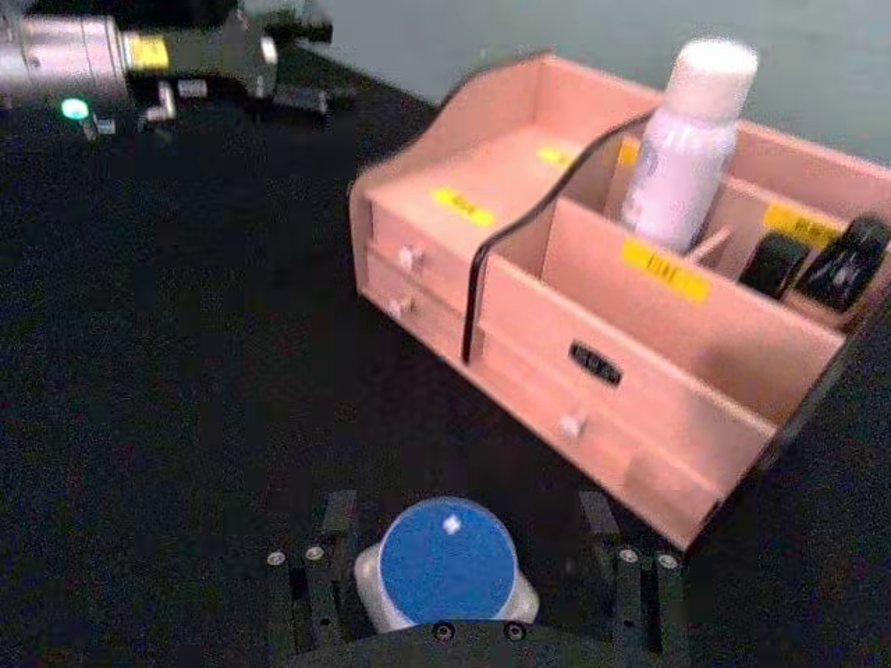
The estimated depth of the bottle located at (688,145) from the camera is 10 inches.
